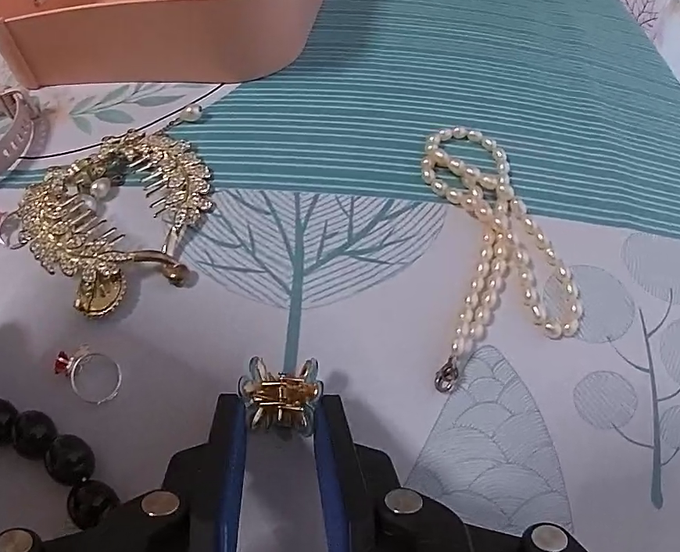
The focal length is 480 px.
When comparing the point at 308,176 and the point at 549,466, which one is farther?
the point at 308,176

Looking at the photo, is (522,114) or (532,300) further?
(522,114)

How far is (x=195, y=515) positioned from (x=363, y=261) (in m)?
0.126

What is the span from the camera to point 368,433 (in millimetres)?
152

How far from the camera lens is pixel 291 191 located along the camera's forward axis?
0.196 meters

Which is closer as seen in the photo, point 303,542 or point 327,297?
point 303,542

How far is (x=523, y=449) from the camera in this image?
151mm

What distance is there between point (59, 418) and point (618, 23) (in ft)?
1.433

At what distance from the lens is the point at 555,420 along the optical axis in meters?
0.156

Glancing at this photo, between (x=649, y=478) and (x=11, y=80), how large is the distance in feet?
1.363

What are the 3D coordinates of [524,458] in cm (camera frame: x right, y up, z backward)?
(6.5, -6.1, -14.9)

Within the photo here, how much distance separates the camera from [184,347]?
0.163 meters

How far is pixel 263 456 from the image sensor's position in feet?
0.482

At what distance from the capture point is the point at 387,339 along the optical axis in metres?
0.168

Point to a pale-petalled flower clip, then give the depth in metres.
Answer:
(283, 397), 0.147 metres

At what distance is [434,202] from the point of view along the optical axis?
0.196 metres

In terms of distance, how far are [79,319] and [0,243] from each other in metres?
0.067

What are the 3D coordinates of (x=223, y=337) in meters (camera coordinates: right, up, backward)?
(-0.041, -0.022, -0.165)
